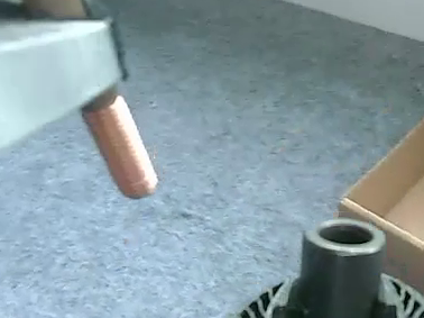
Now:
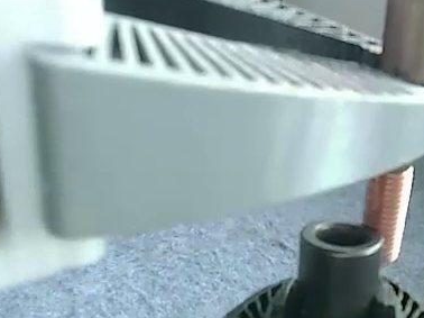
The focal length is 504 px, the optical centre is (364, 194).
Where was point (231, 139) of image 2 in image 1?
out of view
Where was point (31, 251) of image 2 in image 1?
out of view
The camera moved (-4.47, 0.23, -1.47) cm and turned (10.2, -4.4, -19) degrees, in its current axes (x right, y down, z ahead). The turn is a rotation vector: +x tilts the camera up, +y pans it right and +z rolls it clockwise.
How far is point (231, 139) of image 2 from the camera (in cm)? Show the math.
In image 1: out of view, so can't triangulate
Depth ≈ 6.8 cm
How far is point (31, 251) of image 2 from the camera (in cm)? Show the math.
In image 1: out of view, so can't triangulate
Depth ≈ 6.0 cm
